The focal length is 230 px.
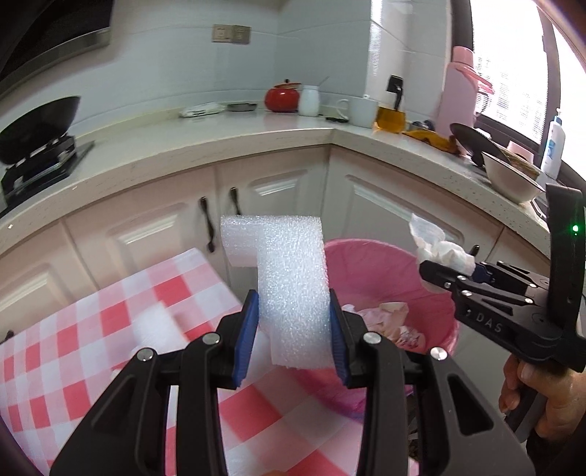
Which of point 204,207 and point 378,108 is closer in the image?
point 204,207

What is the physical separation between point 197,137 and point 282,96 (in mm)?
496

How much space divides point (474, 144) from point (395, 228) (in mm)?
322

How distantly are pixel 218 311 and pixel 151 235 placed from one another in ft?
0.623

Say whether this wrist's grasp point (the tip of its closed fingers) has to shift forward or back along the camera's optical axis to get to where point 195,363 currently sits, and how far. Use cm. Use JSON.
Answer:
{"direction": "back", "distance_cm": 6.8}

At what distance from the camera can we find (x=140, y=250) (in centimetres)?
34.8

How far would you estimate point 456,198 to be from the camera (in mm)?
335

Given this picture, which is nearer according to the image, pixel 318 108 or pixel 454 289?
pixel 454 289

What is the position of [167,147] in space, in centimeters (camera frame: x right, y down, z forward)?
(-19.0, -14.2, 28.6)

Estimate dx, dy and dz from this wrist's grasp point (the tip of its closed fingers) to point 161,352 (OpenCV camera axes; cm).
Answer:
(-13.5, 8.1, 5.5)

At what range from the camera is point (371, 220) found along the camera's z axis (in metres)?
0.520

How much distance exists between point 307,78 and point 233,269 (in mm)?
770

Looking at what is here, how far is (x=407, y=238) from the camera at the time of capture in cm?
45.7

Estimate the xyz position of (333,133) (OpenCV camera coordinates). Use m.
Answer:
(0.097, -0.250, 0.478)

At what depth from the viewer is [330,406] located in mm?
206

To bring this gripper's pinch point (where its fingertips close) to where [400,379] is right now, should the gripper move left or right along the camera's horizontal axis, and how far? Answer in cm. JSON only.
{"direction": "right", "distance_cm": 3.3}

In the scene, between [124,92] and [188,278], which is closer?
[188,278]

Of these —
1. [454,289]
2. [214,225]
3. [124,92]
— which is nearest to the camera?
[454,289]

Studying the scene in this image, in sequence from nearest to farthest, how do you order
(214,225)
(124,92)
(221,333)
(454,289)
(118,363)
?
(221,333), (454,289), (118,363), (214,225), (124,92)

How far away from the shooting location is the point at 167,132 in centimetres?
41.0

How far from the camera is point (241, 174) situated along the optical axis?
0.421m

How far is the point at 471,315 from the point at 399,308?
0.256 m

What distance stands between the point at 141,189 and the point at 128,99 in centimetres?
60.6

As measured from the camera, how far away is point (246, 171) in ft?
1.395

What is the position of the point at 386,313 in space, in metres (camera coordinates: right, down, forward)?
(0.153, 0.118, 0.331)

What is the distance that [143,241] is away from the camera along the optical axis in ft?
1.133

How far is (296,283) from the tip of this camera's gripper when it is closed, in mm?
17
